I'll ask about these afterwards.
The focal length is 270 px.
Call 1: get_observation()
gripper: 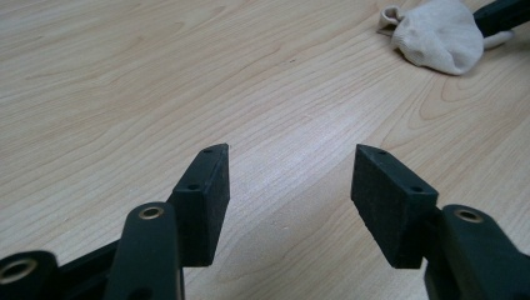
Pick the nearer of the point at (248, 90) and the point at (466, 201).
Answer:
The point at (466, 201) is nearer the lens.
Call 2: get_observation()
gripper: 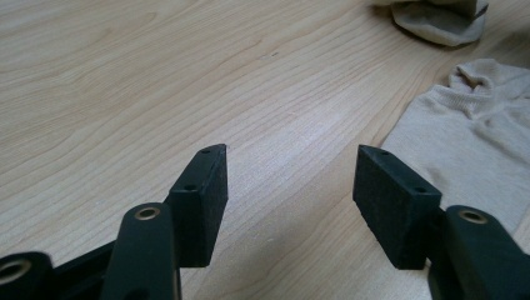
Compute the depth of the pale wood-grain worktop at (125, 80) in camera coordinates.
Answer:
The pale wood-grain worktop at (125, 80) sits about 19.9 centimeters away.
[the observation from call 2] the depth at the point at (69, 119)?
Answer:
I'd say 17.8 centimeters.
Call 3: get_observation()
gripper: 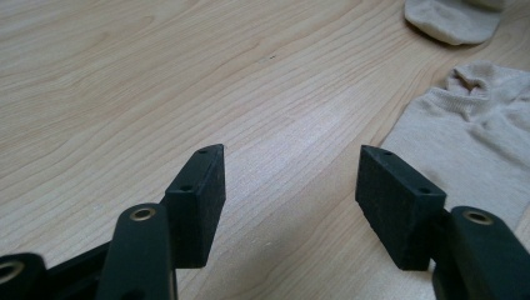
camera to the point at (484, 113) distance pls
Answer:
About 17.7 centimeters from the camera.
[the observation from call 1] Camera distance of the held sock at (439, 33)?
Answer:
Roughly 23.5 centimeters.
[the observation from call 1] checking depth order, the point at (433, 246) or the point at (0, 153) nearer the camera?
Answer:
It's the point at (433, 246).
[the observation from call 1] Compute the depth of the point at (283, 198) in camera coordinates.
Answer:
Its depth is about 16.2 centimeters.
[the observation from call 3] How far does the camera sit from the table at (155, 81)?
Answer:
Close to 20.2 centimeters.
